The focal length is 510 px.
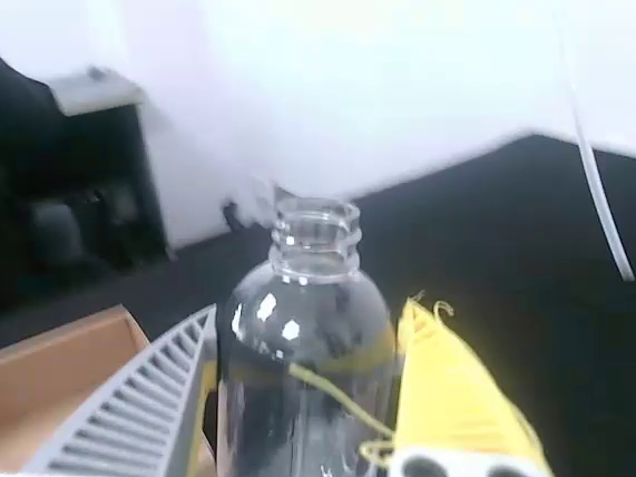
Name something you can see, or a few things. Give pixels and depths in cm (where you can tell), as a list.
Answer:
- bottle (303, 387): 11.1 cm
- box (37, 363)

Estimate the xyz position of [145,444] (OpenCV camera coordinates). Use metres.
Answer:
(-0.029, 0.034, 0.084)

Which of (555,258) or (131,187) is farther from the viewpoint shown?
(131,187)

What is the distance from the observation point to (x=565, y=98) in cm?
71.6

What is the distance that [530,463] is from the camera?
7.9 cm

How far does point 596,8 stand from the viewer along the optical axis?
0.633 metres

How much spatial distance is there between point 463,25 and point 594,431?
65.9cm

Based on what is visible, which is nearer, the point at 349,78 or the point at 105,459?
the point at 105,459

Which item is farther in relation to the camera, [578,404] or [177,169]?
[177,169]

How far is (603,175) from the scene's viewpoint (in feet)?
2.291

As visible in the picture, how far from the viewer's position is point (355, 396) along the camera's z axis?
114 mm

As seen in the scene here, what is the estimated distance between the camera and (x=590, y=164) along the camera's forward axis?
71.5 cm

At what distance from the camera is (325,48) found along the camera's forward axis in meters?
1.095

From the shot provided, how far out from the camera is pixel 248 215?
5.888ft

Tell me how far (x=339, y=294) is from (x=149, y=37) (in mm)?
1598

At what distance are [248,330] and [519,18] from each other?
74.8cm

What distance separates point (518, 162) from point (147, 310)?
58.3cm

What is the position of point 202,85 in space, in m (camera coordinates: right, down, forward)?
(-0.372, -0.492, 1.602)
